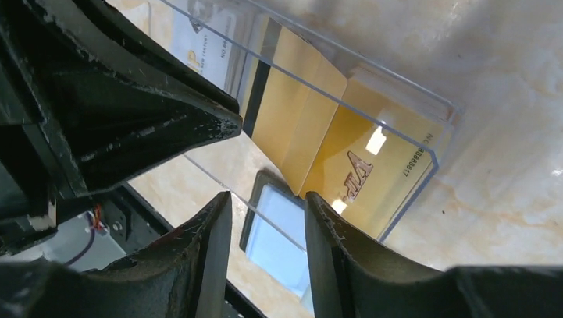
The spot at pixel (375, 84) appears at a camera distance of 6.6 inches.
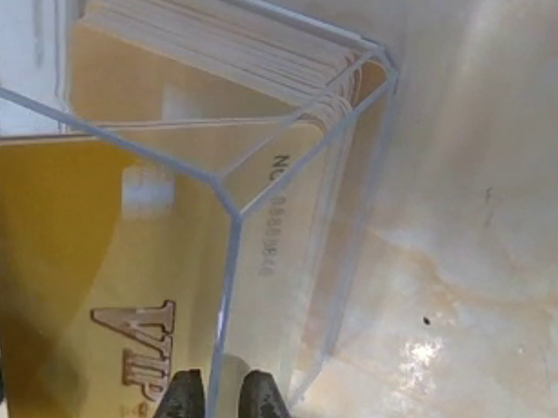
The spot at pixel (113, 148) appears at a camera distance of 4.6 inches.
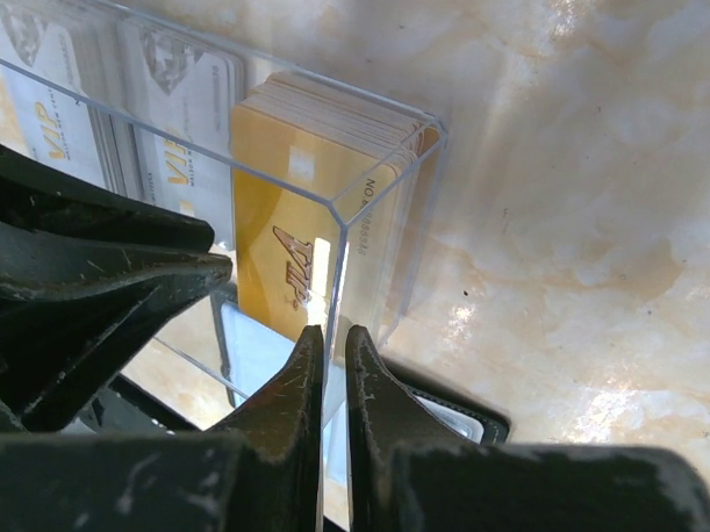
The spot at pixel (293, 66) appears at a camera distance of 6.6 inches.
